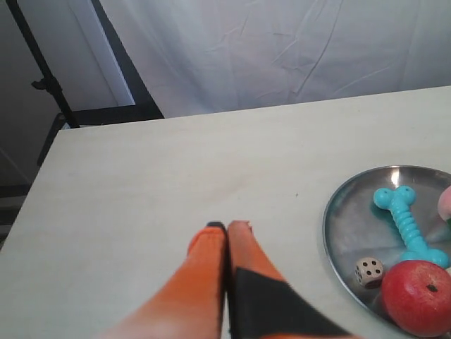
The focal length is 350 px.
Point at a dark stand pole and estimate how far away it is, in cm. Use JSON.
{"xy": [49, 82], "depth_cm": 80.9}
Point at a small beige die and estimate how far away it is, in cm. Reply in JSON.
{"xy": [368, 268], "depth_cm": 44.5}
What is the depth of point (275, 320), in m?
0.065
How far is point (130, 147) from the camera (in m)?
0.716
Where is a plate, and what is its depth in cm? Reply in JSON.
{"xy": [359, 229], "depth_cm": 51.5}
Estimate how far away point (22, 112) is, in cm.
128.5
